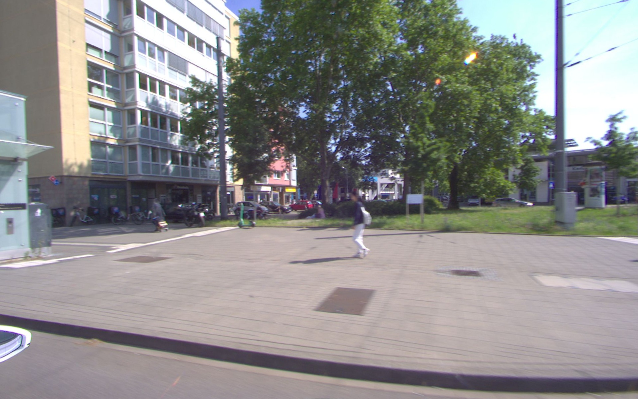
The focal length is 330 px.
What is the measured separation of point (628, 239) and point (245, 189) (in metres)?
36.1

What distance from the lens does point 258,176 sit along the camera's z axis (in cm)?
1798

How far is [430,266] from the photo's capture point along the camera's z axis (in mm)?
7197

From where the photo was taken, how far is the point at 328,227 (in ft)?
47.3

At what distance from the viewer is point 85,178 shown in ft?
74.7

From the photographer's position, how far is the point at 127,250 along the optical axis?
33.6 feet

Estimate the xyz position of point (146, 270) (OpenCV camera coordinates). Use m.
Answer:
(-3.76, 1.35, 7.08)

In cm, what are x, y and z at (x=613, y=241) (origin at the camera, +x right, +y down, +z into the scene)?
(912, 107, 1013)

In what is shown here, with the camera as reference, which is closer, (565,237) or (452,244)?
(452,244)

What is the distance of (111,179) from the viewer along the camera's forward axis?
2457 centimetres

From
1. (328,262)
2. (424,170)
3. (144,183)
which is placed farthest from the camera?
(144,183)

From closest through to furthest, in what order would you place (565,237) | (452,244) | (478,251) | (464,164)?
(478,251) < (452,244) < (565,237) < (464,164)

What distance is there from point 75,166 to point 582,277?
26355mm

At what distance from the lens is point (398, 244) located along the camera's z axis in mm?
9883

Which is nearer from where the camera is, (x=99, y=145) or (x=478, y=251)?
(x=478, y=251)

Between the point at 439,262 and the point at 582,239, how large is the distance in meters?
6.44

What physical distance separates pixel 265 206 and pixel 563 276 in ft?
98.0

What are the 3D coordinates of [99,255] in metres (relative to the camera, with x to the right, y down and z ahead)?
(-6.37, 1.38, 9.43)

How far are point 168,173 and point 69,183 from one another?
724 cm

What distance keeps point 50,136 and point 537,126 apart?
39.9m

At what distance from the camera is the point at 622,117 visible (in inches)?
682

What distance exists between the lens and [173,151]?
30141 millimetres

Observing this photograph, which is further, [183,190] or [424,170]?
[183,190]
